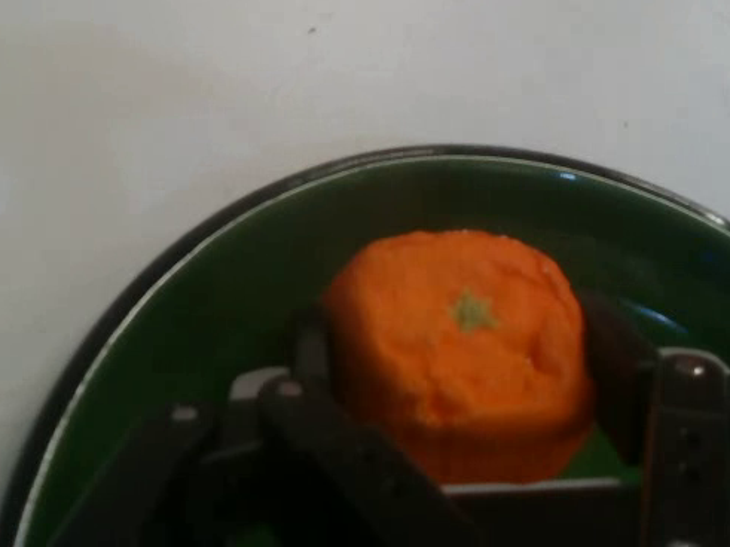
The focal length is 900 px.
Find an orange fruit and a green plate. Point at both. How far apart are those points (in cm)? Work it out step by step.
Orange fruit: pixel (464, 348), depth ≈ 15.9 cm
Green plate: pixel (210, 323), depth ≈ 21.0 cm
Gap in the image plane ≈ 4.9 cm
Depth gap = 21.0 - 15.9 = 5.1 cm
Distance = sqrt(gap in the image plane^2 + depth gap^2) = sqrt(4.9^2 + 5.1^2) = 7.1 cm
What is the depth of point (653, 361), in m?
0.146
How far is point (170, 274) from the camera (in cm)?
20.6
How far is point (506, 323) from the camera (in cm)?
16.3
